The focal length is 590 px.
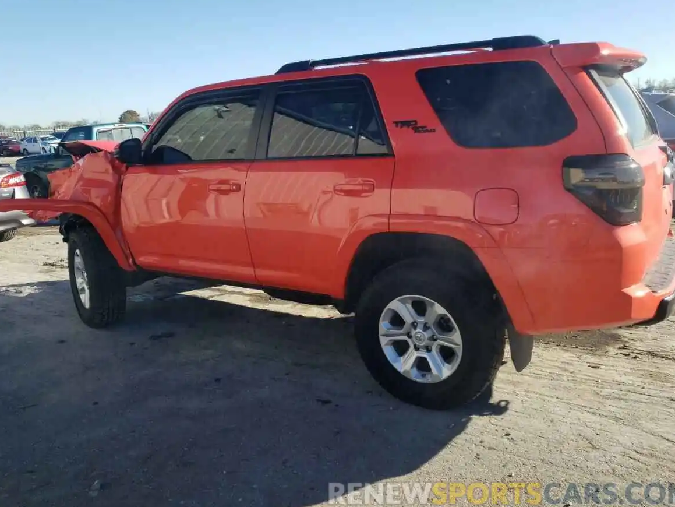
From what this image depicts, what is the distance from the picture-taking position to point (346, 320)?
16.9 ft

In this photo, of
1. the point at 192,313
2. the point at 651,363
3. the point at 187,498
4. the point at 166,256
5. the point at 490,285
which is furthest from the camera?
the point at 192,313

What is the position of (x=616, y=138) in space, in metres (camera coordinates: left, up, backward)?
(-1.32, 0.54, -2.78)

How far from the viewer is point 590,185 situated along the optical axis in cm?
276

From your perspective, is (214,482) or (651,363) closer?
(214,482)

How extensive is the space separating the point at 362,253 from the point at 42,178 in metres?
12.5

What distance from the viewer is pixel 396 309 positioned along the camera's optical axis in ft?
11.2

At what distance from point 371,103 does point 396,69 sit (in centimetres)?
24

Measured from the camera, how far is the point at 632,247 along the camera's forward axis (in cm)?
279

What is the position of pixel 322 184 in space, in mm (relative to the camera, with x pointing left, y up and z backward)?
(88, 420, -3579)

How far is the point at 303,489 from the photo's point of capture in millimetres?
2745

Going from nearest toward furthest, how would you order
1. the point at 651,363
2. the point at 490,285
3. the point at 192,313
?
1. the point at 490,285
2. the point at 651,363
3. the point at 192,313

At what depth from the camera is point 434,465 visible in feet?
9.47

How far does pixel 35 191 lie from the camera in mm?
14062

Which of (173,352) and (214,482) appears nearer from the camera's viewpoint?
(214,482)

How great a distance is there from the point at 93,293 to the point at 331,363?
2.24 m

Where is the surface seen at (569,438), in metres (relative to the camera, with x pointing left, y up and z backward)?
(-1.20, -0.96, -3.07)

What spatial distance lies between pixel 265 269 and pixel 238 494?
63.7 inches

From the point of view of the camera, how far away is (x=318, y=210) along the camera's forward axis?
3.61 metres

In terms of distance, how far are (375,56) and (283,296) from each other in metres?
1.70

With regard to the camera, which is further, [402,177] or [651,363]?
[651,363]

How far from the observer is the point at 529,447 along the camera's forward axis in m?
3.00

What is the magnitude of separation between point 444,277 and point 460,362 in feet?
1.56
